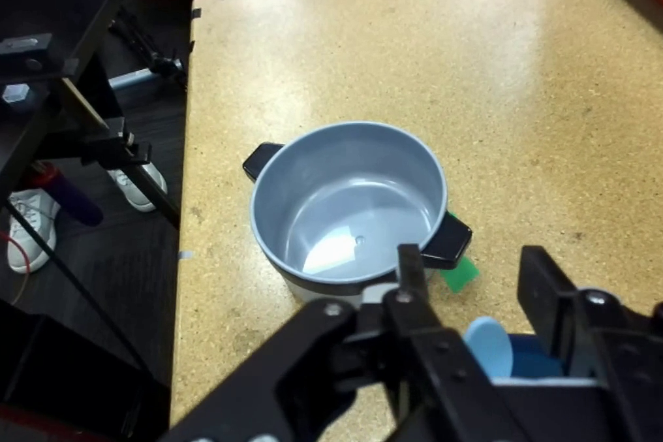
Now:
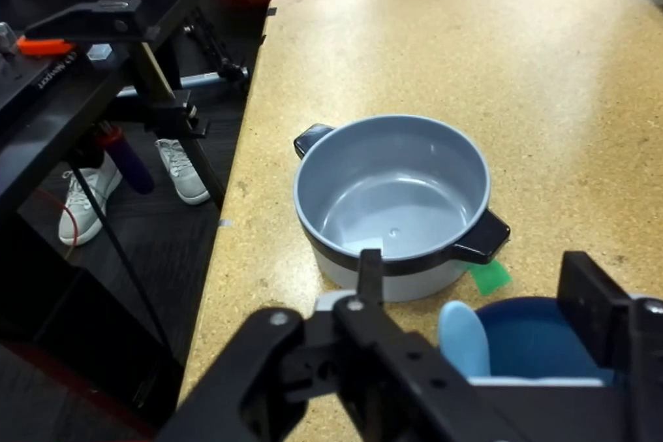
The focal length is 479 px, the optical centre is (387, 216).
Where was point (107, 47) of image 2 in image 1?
[23, 86]
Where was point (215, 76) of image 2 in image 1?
[147, 72]
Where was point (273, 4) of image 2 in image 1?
[196, 4]
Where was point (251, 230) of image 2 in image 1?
[214, 259]
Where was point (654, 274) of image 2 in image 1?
[611, 246]
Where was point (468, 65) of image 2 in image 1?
[409, 51]
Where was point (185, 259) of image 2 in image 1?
[148, 269]
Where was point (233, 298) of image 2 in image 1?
[207, 333]
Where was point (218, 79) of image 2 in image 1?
[151, 75]
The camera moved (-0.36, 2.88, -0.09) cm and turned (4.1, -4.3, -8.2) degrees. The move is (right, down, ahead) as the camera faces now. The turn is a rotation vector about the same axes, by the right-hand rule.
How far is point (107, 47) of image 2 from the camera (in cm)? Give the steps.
In image 1: (23, 86)
Lens distortion: small
Corrected for the turn = (23, 86) rotated by (-4.1, 4.3, 8.2) degrees = (101, 83)
Parallax in y = 83 - 47 = 36 px
Pixels from centre = 83 - 216 = -133 px
Depth = (focal length * move down - pixels from centre * move ahead) / parallax = (479 * 2.88 - (-133) * (-0.09)) / 36 = (1379.52 - 11.97) / 36 = 1367.55 / 36 = 38.0 cm
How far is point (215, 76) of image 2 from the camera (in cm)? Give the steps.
In image 1: (147, 72)
Lens distortion: small
Corrected for the turn = (147, 72) rotated by (-4.1, 4.3, 8.2) degrees = (214, 84)
Parallax in y = 84 - 76 = 8 px, too small to triangulate
Depth by eye ≈ 160.9 cm
